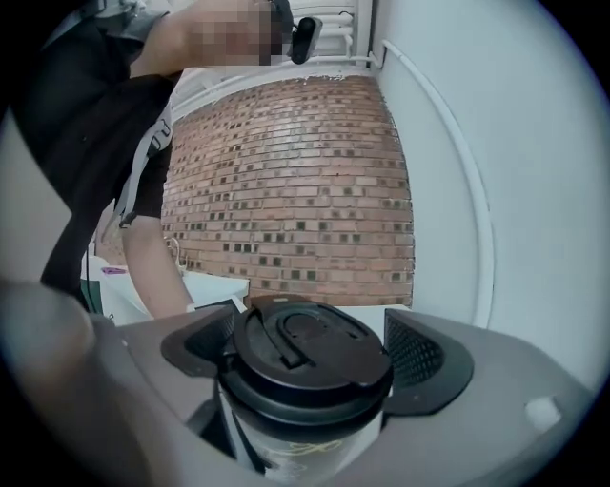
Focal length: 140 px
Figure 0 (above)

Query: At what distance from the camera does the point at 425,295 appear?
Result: 0.497m
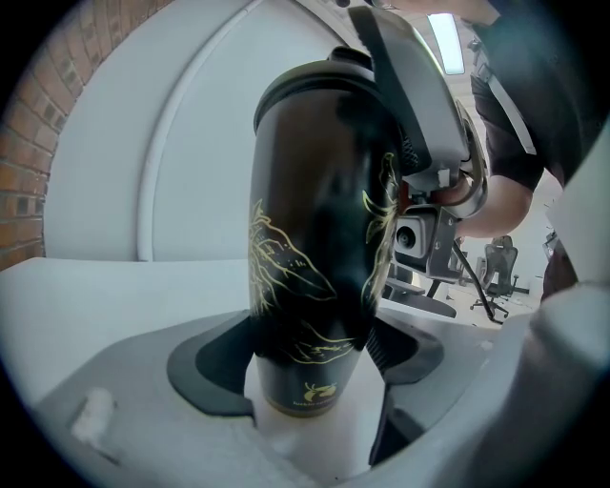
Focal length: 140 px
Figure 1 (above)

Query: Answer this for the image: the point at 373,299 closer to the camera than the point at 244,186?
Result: yes
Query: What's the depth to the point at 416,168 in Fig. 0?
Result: 0.562m
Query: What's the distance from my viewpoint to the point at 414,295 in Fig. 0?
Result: 0.583m
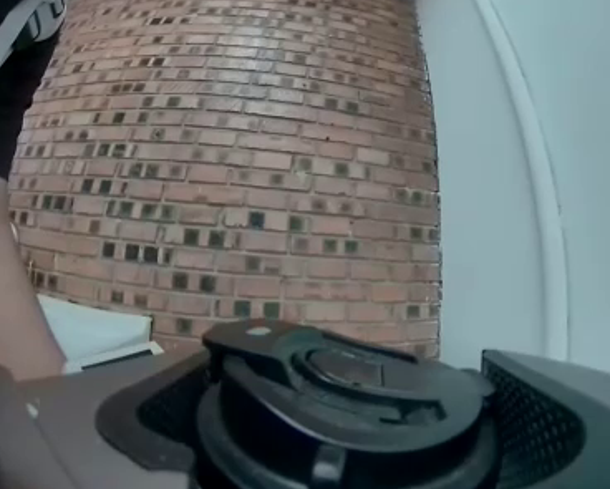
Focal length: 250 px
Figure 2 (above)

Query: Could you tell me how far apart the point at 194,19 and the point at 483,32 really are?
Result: 1.040m
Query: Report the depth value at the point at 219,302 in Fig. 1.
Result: 0.201m
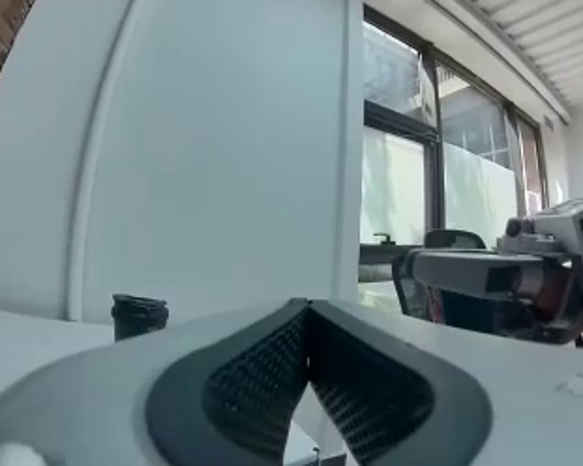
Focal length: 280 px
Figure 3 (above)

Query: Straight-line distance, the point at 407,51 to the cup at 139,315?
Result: 2.295m
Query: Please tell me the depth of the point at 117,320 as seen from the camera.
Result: 0.398m
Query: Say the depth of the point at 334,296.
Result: 1.112m
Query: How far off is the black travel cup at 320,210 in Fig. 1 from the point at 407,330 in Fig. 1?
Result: 0.086m
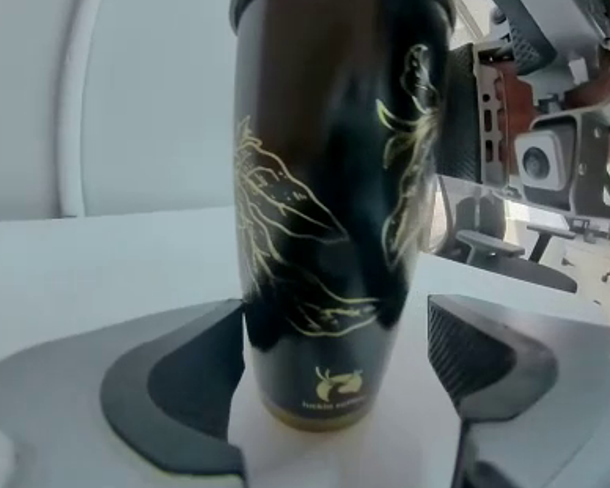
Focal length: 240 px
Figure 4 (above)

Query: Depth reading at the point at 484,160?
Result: 0.115m
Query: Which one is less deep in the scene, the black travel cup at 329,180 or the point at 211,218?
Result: the black travel cup at 329,180
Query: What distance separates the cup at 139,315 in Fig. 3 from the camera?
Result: 0.395m
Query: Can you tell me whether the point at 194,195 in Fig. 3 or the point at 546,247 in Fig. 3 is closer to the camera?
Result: the point at 546,247 in Fig. 3
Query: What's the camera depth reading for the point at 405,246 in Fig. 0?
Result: 0.625m
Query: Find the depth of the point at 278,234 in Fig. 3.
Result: 1.008m
